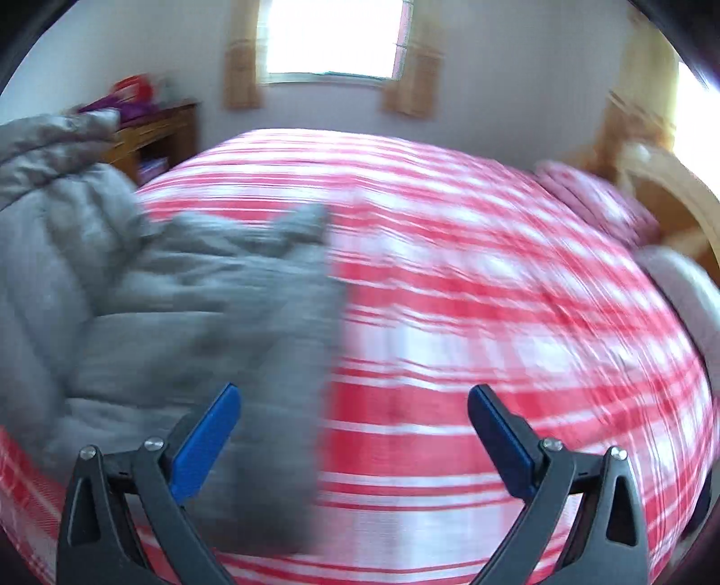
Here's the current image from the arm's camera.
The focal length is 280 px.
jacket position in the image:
(181, 305)
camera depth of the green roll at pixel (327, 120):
can't see any green roll
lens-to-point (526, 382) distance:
215 mm
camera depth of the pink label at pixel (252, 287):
not in view
